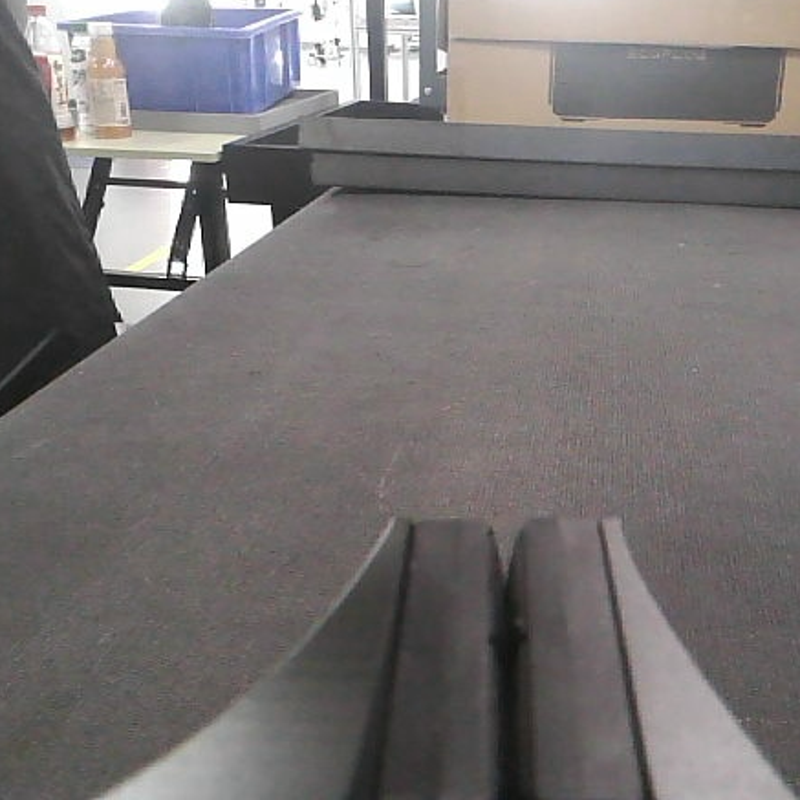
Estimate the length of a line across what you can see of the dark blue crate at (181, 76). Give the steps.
Physical size ≈ 12.7 cm
Opposite edges: (181, 26), (181, 110)
Size in the image = 110 − 26 = 84 px
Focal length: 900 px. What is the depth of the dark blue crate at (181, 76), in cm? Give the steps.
Distance = focal length × physical size / size in the image = 900 × 12.7 / 84 = 136.1 cm
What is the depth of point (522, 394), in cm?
53.2
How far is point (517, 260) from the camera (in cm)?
78.1
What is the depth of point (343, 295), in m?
0.693
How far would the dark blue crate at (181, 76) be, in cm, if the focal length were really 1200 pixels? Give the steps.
Distance = focal length × physical size / size in the image = 1200 × 12.7 / 84 = 181.4 cm
